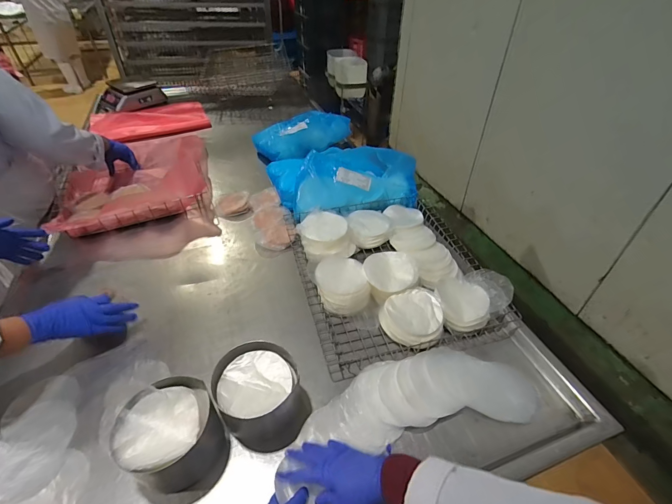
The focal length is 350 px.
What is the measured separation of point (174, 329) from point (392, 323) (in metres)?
0.499

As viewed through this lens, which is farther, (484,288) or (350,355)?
(484,288)

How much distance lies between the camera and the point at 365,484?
18.74 inches

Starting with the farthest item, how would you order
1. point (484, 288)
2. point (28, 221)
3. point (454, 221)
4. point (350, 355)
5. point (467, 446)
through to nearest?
point (454, 221) > point (28, 221) > point (484, 288) > point (350, 355) > point (467, 446)

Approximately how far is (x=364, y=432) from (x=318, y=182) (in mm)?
703

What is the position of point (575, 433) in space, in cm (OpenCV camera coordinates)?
(42.6, 32.5, 62.3)

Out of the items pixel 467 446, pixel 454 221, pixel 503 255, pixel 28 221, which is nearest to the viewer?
pixel 467 446

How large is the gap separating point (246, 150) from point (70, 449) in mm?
1169

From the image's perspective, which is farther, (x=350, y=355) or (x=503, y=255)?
(x=503, y=255)

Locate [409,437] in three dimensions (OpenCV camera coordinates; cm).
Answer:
(13.1, 32.9, 62.1)

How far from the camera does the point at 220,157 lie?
4.680ft

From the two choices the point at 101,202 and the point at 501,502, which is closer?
the point at 501,502

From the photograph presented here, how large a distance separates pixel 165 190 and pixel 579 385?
1.180m

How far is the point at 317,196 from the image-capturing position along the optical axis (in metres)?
1.068

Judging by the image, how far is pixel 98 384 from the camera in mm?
695

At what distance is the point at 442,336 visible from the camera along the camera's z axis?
2.542 feet

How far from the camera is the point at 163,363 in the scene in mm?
726

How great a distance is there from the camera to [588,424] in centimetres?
63.5

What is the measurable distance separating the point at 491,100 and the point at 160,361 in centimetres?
192.6

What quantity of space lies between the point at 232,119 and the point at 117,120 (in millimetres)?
534

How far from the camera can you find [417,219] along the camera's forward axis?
3.558 ft

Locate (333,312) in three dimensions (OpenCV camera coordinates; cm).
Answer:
(-0.7, 13.8, 80.2)

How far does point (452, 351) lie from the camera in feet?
2.440
